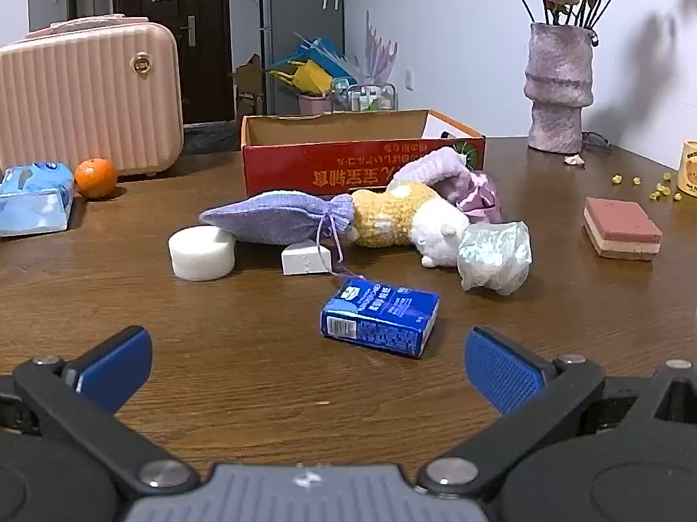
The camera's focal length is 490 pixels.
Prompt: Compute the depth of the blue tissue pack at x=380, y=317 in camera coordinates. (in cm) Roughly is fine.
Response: It's roughly 32cm from the lens.

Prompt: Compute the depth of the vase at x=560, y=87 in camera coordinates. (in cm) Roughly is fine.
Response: It's roughly 78cm from the lens.

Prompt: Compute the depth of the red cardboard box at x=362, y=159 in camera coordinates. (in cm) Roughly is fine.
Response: It's roughly 62cm from the lens.

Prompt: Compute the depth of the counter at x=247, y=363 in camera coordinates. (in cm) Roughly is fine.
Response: It's roughly 32cm from the lens.

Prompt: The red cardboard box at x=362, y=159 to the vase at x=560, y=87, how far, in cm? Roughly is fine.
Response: About 44cm.

